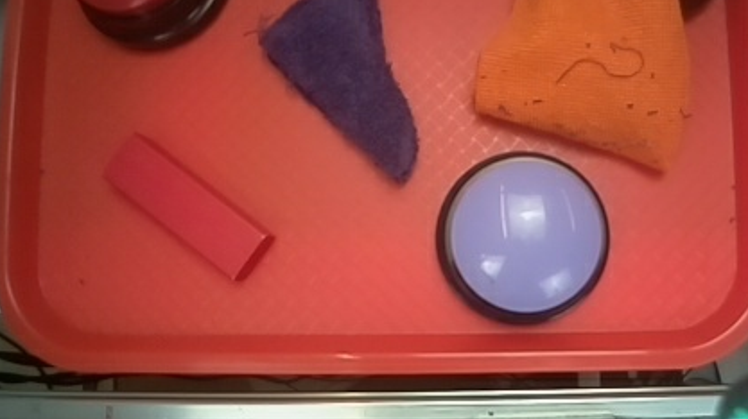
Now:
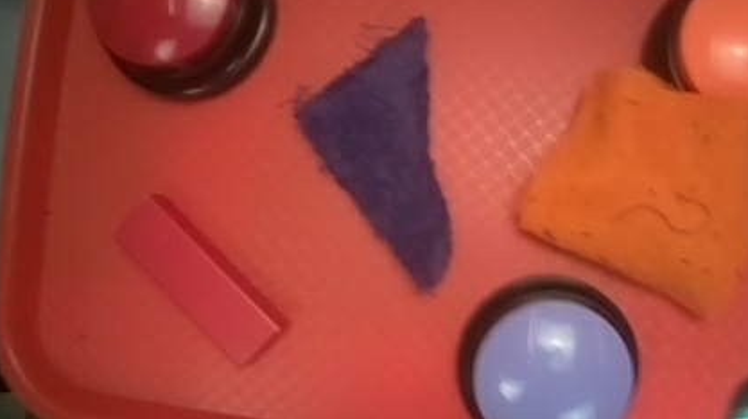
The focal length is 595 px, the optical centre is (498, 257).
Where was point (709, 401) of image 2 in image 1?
[682, 255]
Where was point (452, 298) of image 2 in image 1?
[424, 189]
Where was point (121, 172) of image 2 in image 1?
[106, 123]
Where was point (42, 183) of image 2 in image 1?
[35, 142]
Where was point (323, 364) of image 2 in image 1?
[311, 269]
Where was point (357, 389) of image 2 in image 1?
[346, 288]
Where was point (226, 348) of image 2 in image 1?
[218, 265]
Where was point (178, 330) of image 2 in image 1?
[171, 258]
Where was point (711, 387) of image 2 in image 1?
[682, 240]
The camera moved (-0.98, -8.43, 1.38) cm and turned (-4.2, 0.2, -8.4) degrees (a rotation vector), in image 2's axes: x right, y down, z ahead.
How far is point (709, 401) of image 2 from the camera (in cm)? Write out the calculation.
In image 1: (682, 255)
Lens distortion: small
Corrected for the turn = (682, 255) rotated by (4.2, -0.2, 8.4) degrees = (681, 238)
Disparity in y = 238 - 401 = -163 px
Pixels from centre = 238 - 257 = -19 px
Depth = (focal length × move down - pixels from centre × move ahead) / disparity = (595 × (-8.43) - (-19) × 1.38) / (-163) = (-5015.85 - (-26.22)) / (-163) = -4989.63 / (-163) = 30.6 cm
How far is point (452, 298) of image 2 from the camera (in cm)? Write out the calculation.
In image 1: (424, 189)
Lens distortion: small
Corrected for the turn = (424, 189) rotated by (4.2, -0.2, 8.4) degrees = (435, 134)
Disparity in y = 134 - 298 = -164 px
Pixels from centre = 134 - 257 = -123 px
Depth = (focal length × move down - pixels from centre × move ahead) / disparity = (595 × (-8.43) - (-123) × 1.38) / (-164) = (-5015.85 - (-169.74)) / (-164) = -4846.11 / (-164) = 29.5 cm
